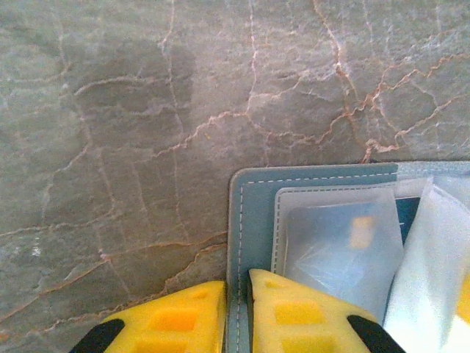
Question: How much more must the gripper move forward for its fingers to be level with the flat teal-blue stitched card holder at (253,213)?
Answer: 0.6 centimeters

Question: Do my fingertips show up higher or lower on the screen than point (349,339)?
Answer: Higher

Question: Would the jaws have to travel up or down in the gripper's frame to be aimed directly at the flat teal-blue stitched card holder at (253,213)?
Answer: Up

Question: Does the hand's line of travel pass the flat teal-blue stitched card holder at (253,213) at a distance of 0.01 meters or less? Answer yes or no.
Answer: No

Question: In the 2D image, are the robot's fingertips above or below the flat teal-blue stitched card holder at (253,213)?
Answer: Below

